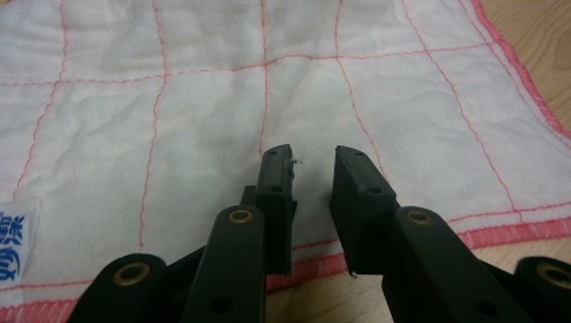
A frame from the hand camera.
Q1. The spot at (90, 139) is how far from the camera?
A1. 11.9cm, roughly.

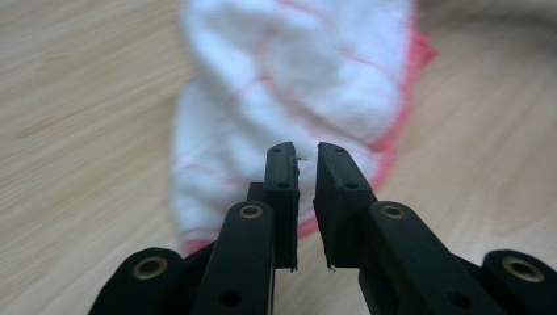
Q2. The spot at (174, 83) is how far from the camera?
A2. 19.9cm, roughly.

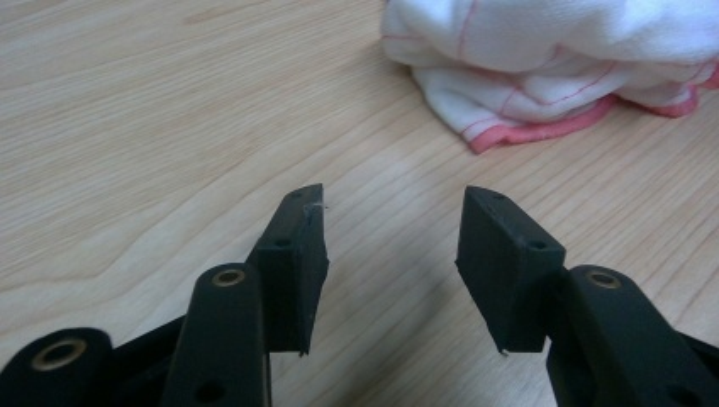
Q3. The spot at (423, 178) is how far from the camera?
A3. 13.5cm, roughly.

